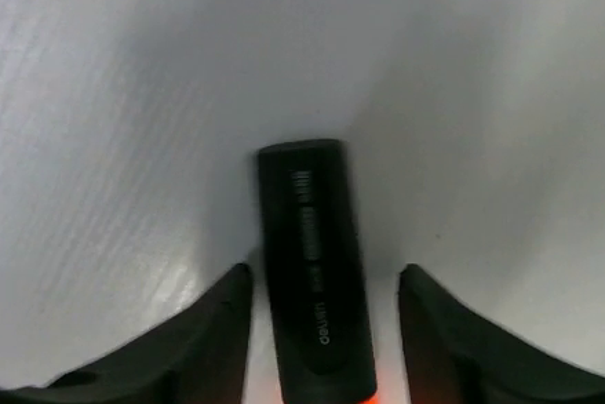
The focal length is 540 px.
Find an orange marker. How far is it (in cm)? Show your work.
Location: (308, 222)
Endpoints: (274, 325), (367, 312)
Apparent span = √((367 - 274)² + (325 - 312)²) = 94 px
Physical span ≈ 2.4 cm
Depth = focal length · physical span / apparent span = 540 · 2.4 / 94 = 13.8 cm
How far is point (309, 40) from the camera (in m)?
0.132
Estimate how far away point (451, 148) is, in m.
0.143
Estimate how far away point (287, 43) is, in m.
0.132
